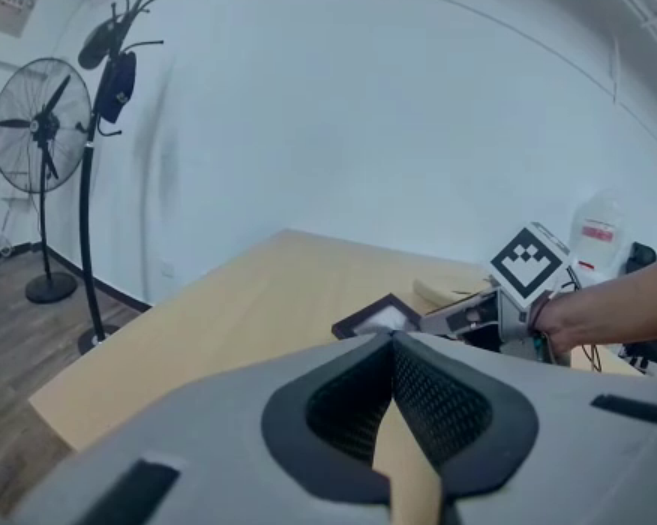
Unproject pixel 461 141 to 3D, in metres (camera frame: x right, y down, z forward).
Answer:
(0.599, -0.553, 0.824)

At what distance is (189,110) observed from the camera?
94.9cm

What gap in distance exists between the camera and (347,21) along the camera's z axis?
711 millimetres

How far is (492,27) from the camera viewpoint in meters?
0.575

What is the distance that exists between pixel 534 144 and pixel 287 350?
1.382m

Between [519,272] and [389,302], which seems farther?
[389,302]

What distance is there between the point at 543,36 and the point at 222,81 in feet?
5.991

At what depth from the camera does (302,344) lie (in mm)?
371

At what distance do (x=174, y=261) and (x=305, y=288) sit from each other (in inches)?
41.11

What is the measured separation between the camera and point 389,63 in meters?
0.757

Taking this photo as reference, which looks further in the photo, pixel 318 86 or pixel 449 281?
pixel 318 86

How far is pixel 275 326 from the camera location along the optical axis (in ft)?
1.321

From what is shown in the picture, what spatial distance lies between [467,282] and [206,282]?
0.586 m

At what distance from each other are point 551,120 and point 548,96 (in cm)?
14.5

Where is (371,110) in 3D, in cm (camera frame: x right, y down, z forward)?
(16.3, -66.9, 84.4)

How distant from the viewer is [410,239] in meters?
1.010

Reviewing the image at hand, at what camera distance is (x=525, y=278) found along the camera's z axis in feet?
0.547

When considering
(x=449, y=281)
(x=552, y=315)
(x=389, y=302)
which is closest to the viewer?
(x=552, y=315)

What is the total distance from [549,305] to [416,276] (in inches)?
22.35

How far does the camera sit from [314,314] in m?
0.457

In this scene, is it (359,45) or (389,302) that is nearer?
(389,302)

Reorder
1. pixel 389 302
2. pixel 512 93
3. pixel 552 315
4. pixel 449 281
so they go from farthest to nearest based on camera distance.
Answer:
pixel 512 93 → pixel 449 281 → pixel 389 302 → pixel 552 315

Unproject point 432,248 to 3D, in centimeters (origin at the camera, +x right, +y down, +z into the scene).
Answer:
(49.6, -5.9, 100.9)
